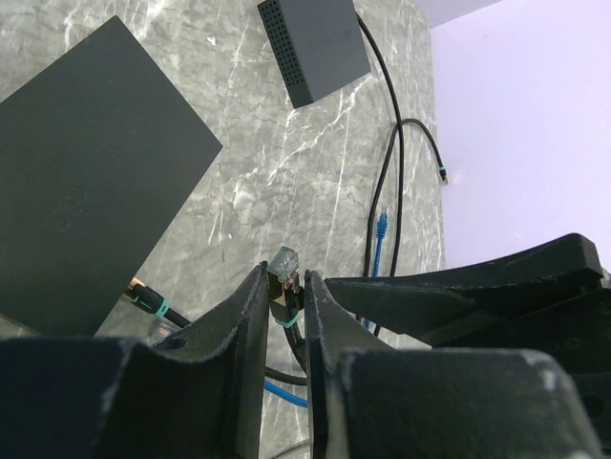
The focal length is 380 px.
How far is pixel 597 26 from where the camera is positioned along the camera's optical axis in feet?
2.130

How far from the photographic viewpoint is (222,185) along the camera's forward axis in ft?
0.983

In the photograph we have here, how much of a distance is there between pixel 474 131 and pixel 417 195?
0.232 metres

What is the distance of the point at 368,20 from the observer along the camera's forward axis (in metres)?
0.541

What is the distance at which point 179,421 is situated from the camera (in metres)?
0.049

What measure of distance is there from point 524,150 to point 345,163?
18.01 inches

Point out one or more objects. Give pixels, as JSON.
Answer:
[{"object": "cable plug", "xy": [284, 267]}]

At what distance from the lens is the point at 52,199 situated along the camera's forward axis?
0.586ft

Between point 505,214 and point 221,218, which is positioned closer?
point 221,218

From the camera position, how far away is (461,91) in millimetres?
781

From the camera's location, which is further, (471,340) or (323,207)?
(323,207)

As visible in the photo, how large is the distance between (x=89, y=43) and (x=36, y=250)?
0.367 ft

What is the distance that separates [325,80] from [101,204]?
26.9 cm

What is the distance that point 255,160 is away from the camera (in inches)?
13.09

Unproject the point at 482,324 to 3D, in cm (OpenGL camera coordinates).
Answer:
(8.7, -4.5, -18.1)

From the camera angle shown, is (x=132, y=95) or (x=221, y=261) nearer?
(x=132, y=95)

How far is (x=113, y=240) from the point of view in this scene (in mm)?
201

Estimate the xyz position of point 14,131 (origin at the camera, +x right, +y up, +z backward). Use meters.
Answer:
(-0.131, 0.046, -0.168)
